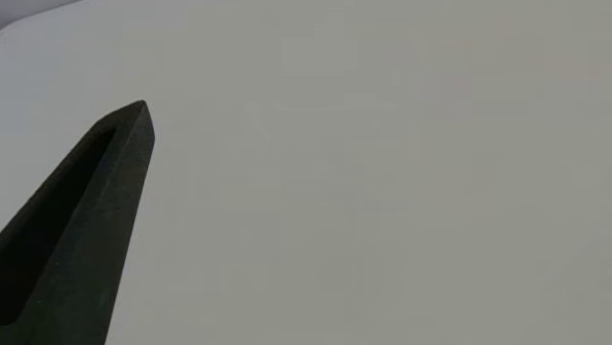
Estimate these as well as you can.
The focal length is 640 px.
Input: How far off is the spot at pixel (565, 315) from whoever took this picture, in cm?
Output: The depth is 23.5 centimeters.
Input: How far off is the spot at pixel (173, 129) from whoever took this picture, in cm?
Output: The depth is 41.2 centimeters.
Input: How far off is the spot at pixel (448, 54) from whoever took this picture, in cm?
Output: The depth is 38.5 centimeters.
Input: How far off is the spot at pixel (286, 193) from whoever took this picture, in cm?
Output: The depth is 33.5 centimeters.
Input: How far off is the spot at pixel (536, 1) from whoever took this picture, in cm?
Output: The depth is 40.1 centimeters.
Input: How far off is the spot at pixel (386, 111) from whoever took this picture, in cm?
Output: The depth is 36.1 centimeters.
